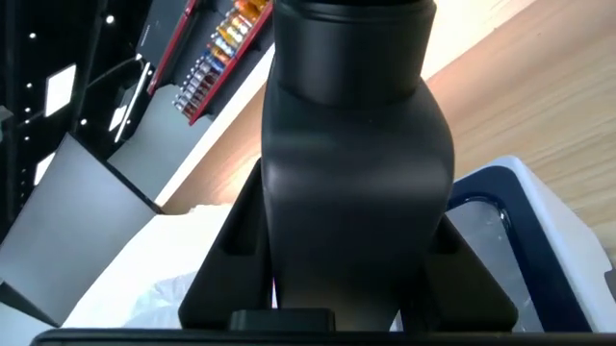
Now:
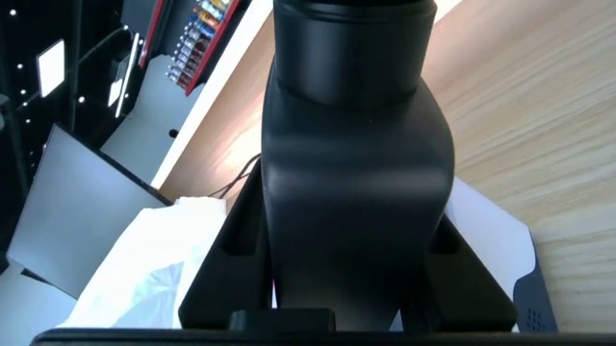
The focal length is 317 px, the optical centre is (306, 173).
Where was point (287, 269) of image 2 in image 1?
on the gripper
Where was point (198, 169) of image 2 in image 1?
[204, 190]
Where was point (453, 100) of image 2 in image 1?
[474, 127]
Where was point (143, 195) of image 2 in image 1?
[147, 211]
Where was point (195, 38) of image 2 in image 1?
[205, 72]
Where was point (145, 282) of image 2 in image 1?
[148, 293]
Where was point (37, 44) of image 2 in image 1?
[49, 66]
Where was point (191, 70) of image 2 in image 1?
[197, 101]
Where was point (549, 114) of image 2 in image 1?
[576, 136]
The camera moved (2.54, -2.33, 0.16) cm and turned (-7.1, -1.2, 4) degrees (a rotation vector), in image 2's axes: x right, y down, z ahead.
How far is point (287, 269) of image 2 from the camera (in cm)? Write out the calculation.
In image 1: it moves with the camera, so can't triangulate
Estimated depth ≈ 7.5 cm
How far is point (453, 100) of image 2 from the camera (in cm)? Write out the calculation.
In image 1: (474, 127)
Lens distortion: small
With the camera's turn undone = (474, 127) rotated by (7.1, 1.2, -4) degrees = (482, 73)
Shift in x = 482 - 453 = 29 px
Pixels from centre = 482 - 306 = 176 px
Depth = (focal length × move right - pixels from centre × move ahead) / shift = (317 × 2.54 - 176 × 0.16) / 29 = (805.18 - 28.16) / 29 = 777.02 / 29 = 26.8 cm
